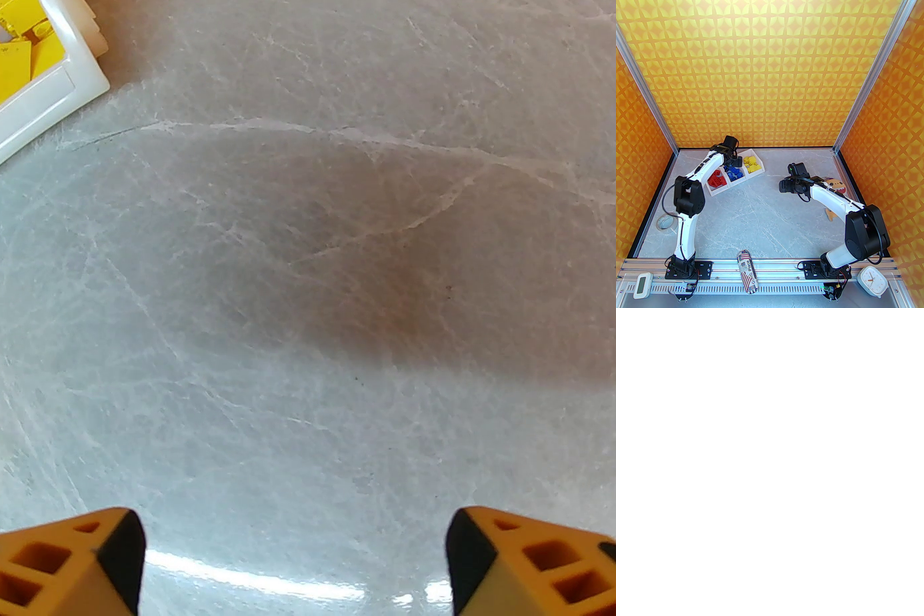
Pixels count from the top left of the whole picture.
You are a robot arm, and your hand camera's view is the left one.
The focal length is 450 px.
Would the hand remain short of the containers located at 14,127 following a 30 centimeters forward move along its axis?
No
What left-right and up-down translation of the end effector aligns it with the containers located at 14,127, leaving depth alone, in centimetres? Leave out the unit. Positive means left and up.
14.5, 7.9
